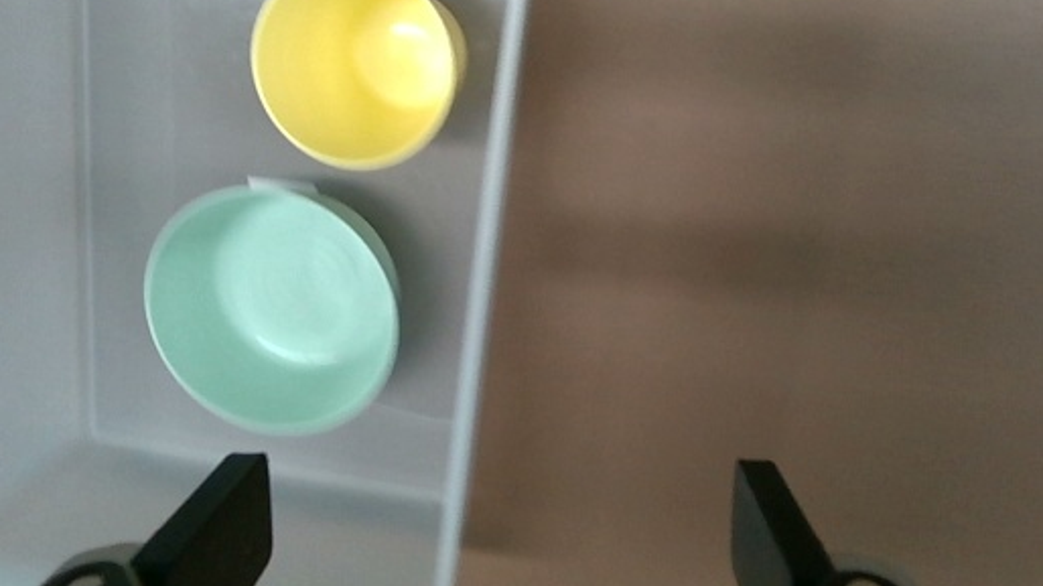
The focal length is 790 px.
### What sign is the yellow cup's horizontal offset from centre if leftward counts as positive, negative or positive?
positive

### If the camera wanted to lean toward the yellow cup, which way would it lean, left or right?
left

